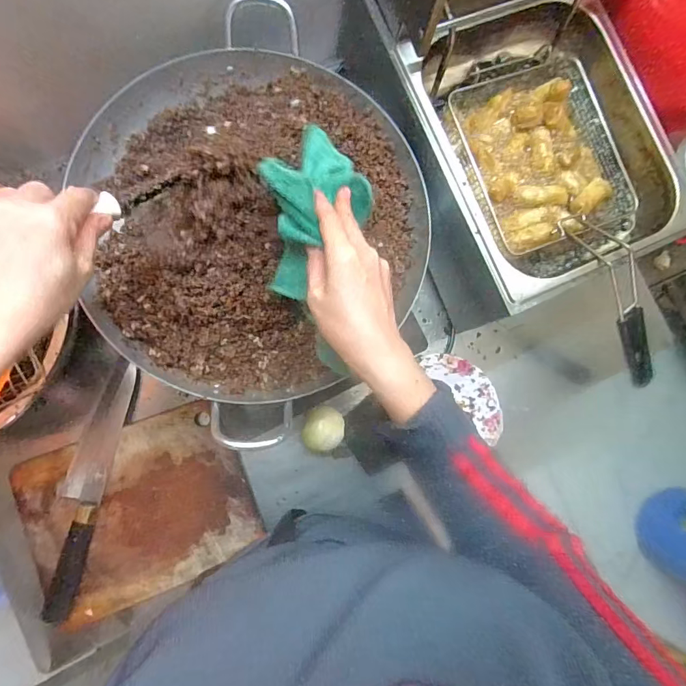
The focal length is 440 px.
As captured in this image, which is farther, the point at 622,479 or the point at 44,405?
the point at 622,479

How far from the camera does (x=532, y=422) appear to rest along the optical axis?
4.800 feet

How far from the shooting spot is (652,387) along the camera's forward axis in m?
1.21

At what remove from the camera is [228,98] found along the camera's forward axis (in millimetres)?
510

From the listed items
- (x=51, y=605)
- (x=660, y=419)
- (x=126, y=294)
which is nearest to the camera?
(x=126, y=294)

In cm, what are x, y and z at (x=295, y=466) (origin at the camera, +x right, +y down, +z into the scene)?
(-6.5, 16.9, 60.5)

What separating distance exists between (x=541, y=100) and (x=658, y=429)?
3.458 feet

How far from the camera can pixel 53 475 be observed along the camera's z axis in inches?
21.29

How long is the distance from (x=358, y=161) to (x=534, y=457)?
1.31m

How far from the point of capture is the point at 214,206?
0.38 m

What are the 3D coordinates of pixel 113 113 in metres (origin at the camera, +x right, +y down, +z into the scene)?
(-0.243, -0.243, 0.458)

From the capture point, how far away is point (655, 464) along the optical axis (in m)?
1.23

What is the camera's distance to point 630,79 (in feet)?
1.70

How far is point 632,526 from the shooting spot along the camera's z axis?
132.3 centimetres

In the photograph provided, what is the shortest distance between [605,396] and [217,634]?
1.35 meters

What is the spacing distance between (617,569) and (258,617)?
156.4cm

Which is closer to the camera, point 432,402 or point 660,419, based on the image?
point 432,402

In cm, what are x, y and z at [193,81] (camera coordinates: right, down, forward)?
(-16.7, -29.3, 48.6)

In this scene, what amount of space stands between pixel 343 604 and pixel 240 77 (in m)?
0.54

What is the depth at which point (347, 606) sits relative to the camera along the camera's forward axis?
23.4cm

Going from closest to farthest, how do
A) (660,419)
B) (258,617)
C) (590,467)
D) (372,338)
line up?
(258,617) → (372,338) → (660,419) → (590,467)

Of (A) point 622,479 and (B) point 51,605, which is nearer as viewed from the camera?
(B) point 51,605

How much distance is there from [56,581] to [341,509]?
1.160 feet
